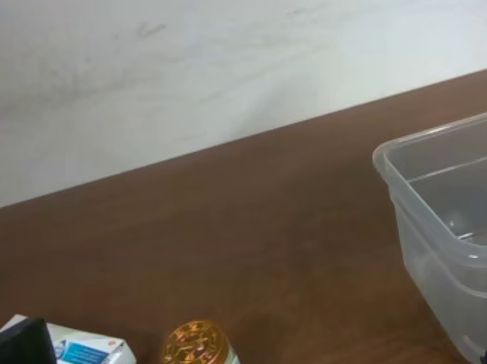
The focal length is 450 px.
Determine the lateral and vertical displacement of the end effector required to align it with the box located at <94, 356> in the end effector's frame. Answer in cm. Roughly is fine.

Left: 12 cm, then down: 17 cm.

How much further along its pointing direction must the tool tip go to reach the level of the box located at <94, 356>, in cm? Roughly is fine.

15 cm.

